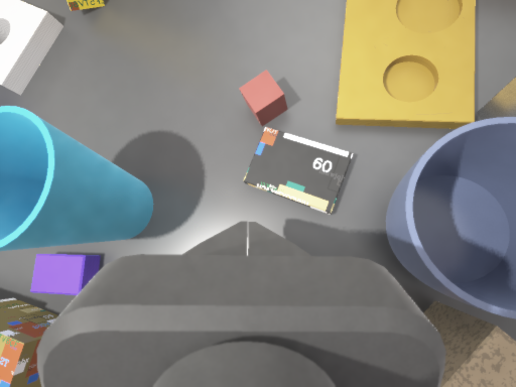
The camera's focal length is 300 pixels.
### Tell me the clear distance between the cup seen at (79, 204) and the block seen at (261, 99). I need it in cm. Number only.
9

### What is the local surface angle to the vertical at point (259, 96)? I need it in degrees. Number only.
90

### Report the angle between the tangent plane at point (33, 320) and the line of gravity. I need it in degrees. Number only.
0

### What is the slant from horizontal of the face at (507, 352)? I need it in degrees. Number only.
0

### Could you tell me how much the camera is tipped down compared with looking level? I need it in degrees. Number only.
74

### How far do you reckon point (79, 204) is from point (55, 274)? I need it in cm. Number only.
10

